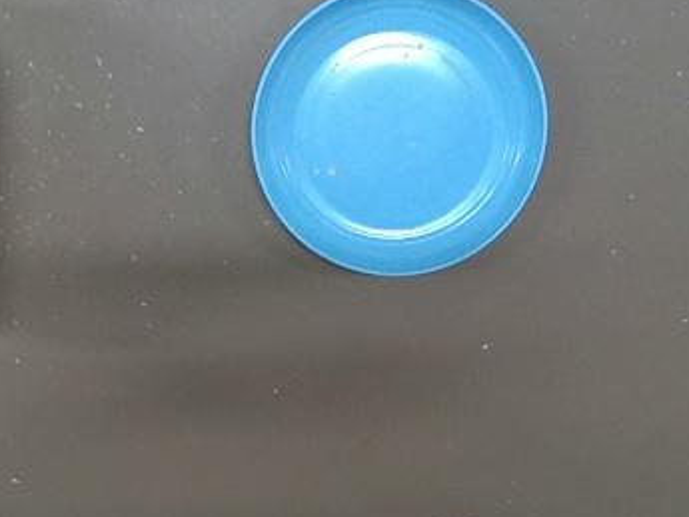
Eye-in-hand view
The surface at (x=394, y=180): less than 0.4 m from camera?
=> No
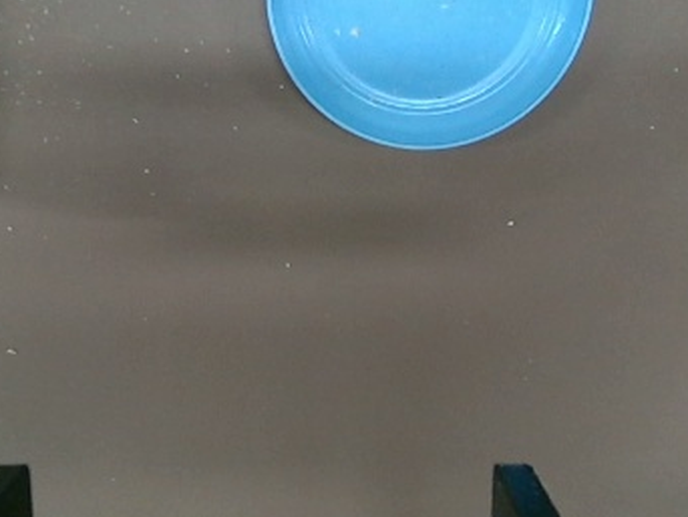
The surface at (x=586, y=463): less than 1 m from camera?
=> Yes
